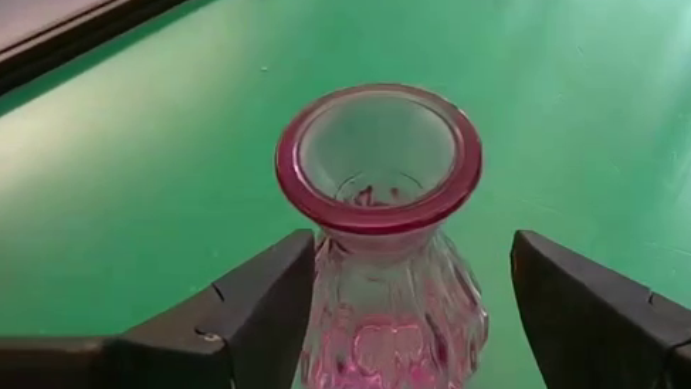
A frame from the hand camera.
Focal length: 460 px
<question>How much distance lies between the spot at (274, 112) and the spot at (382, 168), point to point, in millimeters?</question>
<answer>Just about 155mm.</answer>
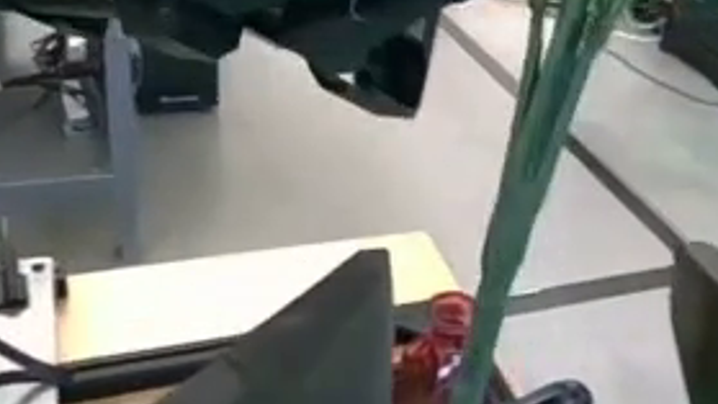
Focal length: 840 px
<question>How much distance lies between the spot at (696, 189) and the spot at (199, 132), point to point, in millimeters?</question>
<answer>Just about 1534mm.</answer>
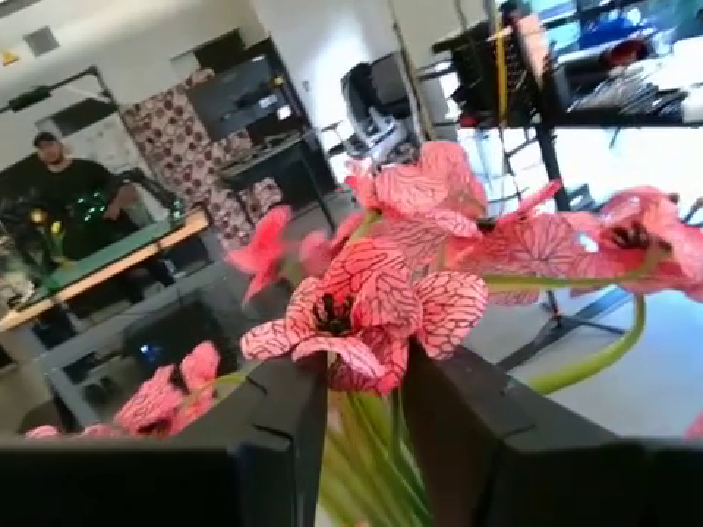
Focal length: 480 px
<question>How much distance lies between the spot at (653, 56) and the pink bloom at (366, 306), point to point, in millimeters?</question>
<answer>Just about 2301mm.</answer>
